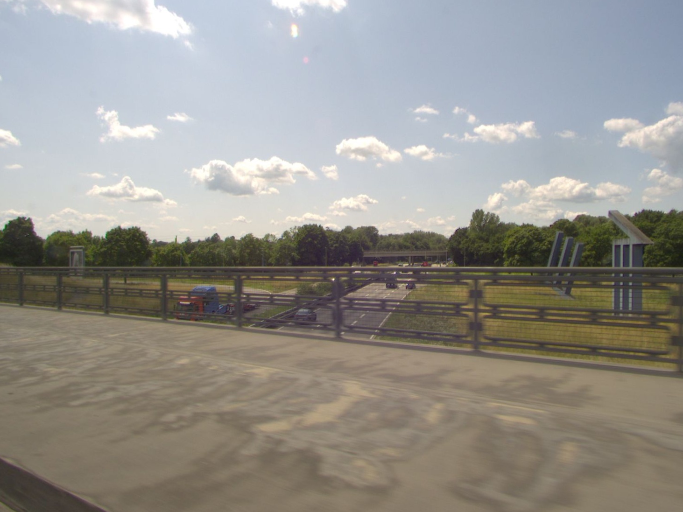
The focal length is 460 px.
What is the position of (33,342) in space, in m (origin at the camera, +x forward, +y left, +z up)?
(7.24, 4.73, -1.28)

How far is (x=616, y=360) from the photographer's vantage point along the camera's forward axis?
2911 centimetres

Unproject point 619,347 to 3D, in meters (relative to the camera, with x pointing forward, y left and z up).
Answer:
(37.87, -23.52, -7.46)

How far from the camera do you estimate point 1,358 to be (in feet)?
20.0

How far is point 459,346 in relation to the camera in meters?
40.1

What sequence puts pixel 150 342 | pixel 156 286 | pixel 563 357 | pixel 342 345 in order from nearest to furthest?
1. pixel 150 342
2. pixel 156 286
3. pixel 563 357
4. pixel 342 345

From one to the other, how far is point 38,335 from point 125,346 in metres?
2.20

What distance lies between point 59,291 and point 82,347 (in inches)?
251

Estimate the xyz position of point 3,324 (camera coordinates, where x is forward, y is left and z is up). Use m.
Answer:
(9.13, 6.55, -1.27)

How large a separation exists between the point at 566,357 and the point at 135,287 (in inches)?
1324

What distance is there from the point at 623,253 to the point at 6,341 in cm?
6735

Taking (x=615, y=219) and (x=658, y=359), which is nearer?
(x=658, y=359)

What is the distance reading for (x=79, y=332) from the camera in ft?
26.2

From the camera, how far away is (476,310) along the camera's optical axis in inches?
228

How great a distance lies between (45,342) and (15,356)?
1006mm

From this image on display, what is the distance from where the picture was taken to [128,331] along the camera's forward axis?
26.1ft

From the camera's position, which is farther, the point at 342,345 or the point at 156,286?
the point at 342,345

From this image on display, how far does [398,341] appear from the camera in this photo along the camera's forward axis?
3998cm

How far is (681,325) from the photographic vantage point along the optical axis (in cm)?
462

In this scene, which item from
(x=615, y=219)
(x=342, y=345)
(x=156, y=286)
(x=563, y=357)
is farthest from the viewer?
(x=615, y=219)

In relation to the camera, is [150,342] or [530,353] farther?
[530,353]

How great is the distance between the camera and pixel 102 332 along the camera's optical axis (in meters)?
7.94

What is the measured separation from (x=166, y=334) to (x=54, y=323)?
123 inches
